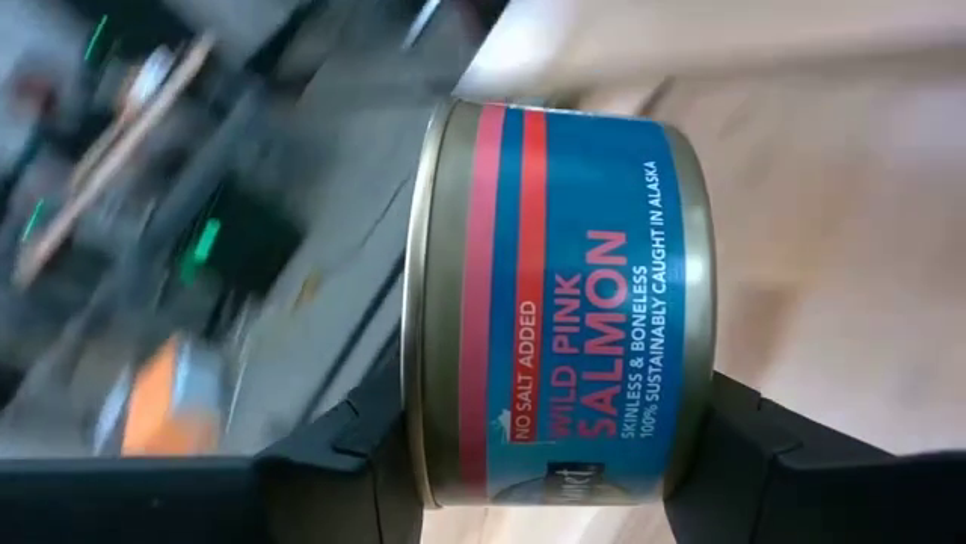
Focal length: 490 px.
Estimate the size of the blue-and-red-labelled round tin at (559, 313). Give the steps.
Real size ≈ 6.8 cm
Endpoints: (559, 112), (559, 503)
Apparent size = 503 − 112 = 391 px
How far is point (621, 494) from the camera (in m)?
0.082
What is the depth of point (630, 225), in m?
0.074
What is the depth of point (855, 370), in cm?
23.5
